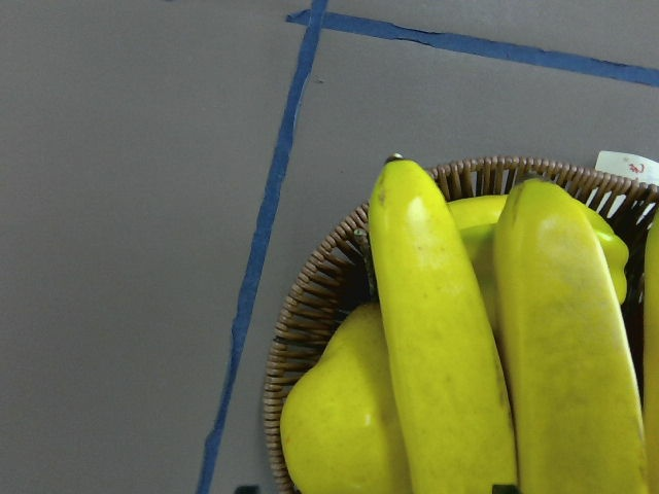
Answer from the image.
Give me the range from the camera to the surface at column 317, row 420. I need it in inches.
7.4
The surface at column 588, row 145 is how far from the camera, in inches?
10.5
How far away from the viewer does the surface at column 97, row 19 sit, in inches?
11.7
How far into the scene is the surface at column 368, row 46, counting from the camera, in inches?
11.1
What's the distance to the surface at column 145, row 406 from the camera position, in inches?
11.0
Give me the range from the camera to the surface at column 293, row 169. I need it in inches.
11.1
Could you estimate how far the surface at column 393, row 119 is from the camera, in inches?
10.9
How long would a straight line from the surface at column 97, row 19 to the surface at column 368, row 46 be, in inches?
6.7
